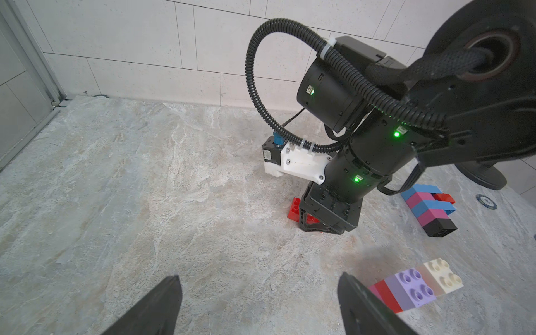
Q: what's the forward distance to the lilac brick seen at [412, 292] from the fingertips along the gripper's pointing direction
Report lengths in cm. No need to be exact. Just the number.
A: 6
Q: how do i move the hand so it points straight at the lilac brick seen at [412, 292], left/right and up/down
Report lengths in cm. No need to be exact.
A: right 16, down 11
